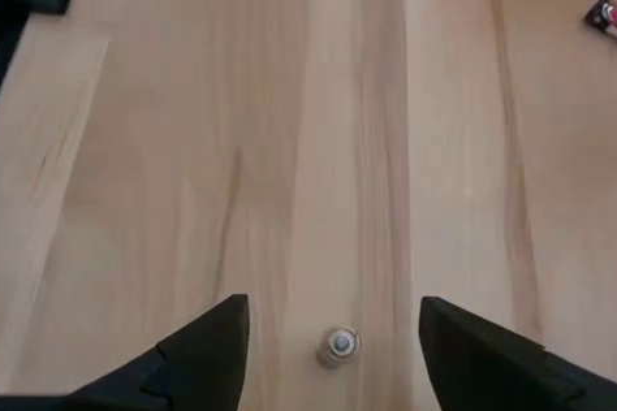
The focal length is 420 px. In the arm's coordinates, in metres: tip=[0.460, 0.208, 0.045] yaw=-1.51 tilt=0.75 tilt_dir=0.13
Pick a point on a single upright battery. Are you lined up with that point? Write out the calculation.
Single upright battery: pixel (337, 345)
Going straight down, the gripper lands at: (336, 335)
Offset right in the picture ≈ 0.000 m
Offset up in the picture ≈ -0.004 m
Picture right, in the arm's axes = (cos(yaw), sin(yaw)) = (cos(-1.51), sin(-1.51)) = (0.061, -0.998)
Picture up, in the arm's axes = (-sin(yaw), cos(yaw)) = (0.998, 0.061)
Move = offset right * picture right + offset up * picture up = 0.000 * (0.061, -0.998) + (-0.004) * (0.998, 0.061) = (-0.004, 0.000) m
New position = tip + move = (0.460, 0.208) + (-0.004, 0.000) = (0.456, 0.208) m
Distance to move = sqrt((-0.004)^2 + 0.000^2) = 0.004 m
Lined up (within 0.02 m)? 0.004 < 0.02, so yes
